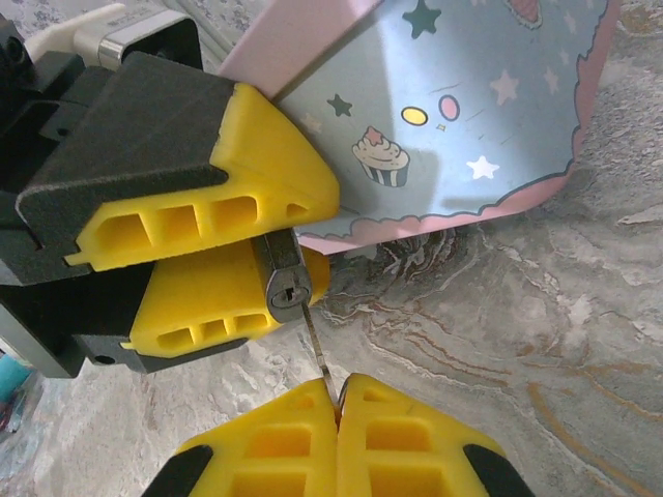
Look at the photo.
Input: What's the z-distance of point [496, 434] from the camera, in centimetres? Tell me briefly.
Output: Point [496, 434] has a depth from the camera of 11.8 cm.
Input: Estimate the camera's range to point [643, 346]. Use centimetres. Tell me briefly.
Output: From the viewpoint of this photo, point [643, 346] is 10.7 cm away.
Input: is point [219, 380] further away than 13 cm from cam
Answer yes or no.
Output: yes
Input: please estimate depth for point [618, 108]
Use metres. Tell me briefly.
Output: The depth of point [618, 108] is 0.153 m.
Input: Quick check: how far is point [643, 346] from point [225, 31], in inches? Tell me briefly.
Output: Straight-line distance, point [643, 346] to point [225, 31]: 31.5 in.
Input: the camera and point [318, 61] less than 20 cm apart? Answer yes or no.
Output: yes
